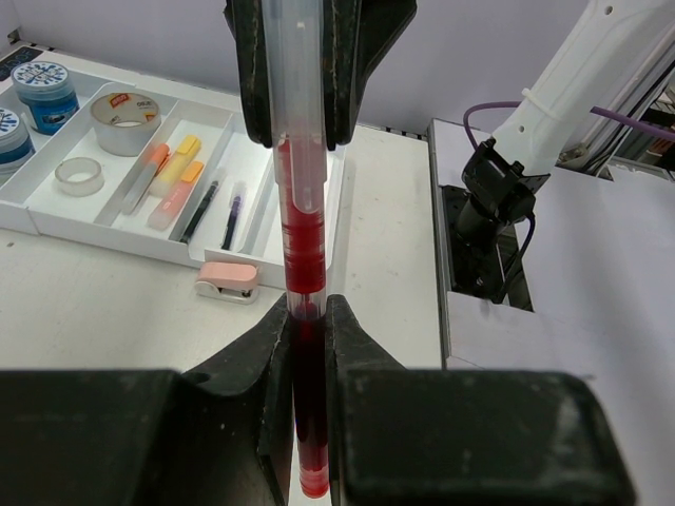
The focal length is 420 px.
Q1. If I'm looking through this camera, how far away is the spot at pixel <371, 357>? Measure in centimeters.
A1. The camera is 8.7 cm from the spot at pixel <371, 357>.

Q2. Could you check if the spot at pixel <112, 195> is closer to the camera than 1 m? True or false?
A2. True

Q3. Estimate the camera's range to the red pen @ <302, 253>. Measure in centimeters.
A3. About 9.5 cm from the camera.

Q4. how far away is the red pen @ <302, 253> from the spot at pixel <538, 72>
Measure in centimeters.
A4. It's about 75.4 cm.

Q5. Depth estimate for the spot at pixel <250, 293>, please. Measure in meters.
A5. Depth: 0.449 m.

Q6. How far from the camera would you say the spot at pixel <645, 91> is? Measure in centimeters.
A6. The spot at pixel <645, 91> sits about 64.9 cm away.

